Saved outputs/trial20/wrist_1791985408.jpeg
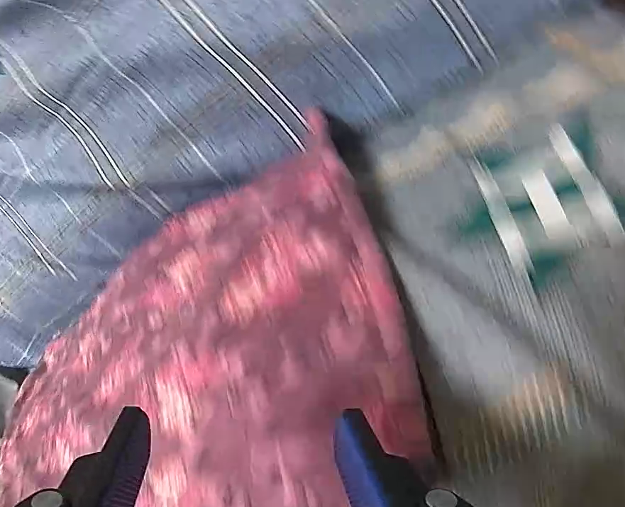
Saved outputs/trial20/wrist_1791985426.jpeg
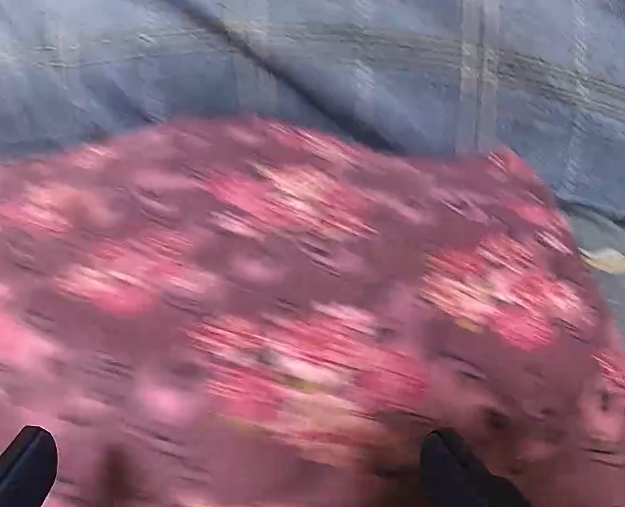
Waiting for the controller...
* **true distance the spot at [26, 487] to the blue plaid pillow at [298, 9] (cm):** 27.3
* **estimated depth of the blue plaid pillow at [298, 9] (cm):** 24.2
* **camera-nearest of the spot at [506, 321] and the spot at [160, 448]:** spot at [160, 448]
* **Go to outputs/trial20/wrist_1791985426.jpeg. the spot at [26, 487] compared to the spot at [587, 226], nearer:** spot at [26, 487]
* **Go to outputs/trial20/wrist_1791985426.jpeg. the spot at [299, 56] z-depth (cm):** 25.6
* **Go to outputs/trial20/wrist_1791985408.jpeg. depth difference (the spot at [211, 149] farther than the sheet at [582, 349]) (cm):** 18.3
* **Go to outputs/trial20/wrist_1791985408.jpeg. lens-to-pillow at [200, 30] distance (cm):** 28.9
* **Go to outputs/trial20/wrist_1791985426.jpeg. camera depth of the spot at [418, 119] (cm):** 26.4
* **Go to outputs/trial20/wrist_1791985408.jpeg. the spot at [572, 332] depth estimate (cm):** 16.4
